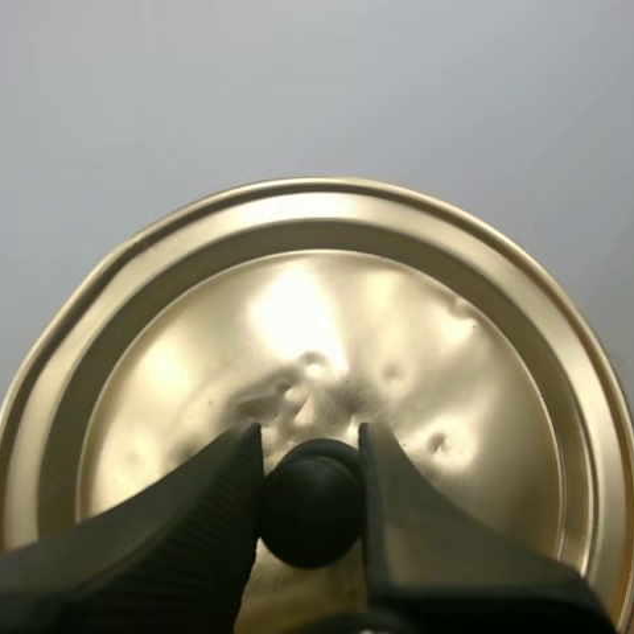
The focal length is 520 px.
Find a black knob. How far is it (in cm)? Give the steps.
Location: (311, 505)
Edge pixels: (312, 440), (312, 568)
Apparent size = 568 - 440 = 128 px
Real size ≈ 2.8 cm
Depth = focal length · real size / apparent size = 520 · 2.8 / 128 = 11.4 cm
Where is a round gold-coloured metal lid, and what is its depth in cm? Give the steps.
Location: (308, 307)
Edge pixels: (31, 352), (629, 419)
Apparent size = √((629 - 31)² + (419 - 352)²) = 602 px
Real size ≈ 16.1 cm
Depth = focal length · real size / apparent size = 520 · 16.1 / 602 = 13.9 cm
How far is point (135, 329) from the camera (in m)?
0.150
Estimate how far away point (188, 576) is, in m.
0.077
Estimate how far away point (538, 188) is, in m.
0.464
